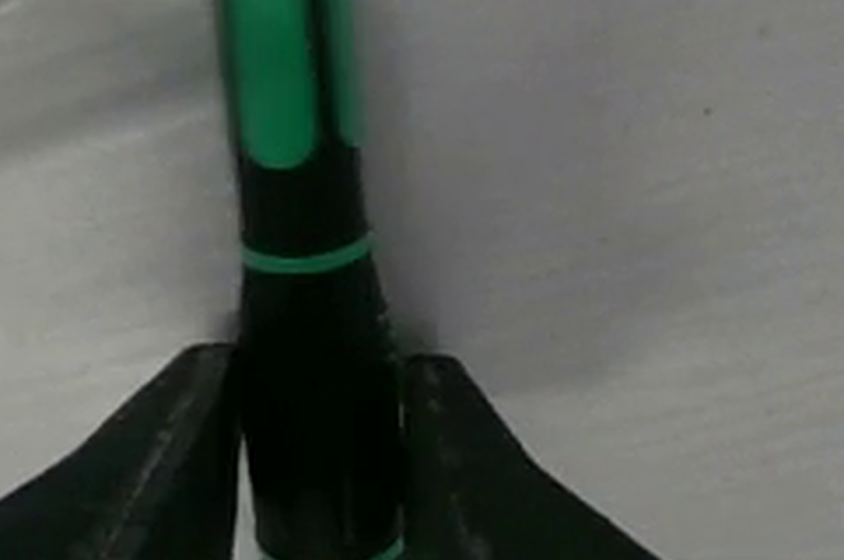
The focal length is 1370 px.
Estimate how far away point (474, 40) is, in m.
0.132
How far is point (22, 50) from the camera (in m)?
0.136
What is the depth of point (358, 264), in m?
0.134
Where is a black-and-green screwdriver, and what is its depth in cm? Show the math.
Position in the image: (316, 362)
Edge pixels: (219, 20), (352, 10)
Apparent size = sqrt((352 - 219)^2 + (20 - 10)^2) = 133 px
Actual size ≈ 1.2 cm
Depth = focal length * actual size / apparent size = 1370 * 1.2 / 133 = 12.4 cm
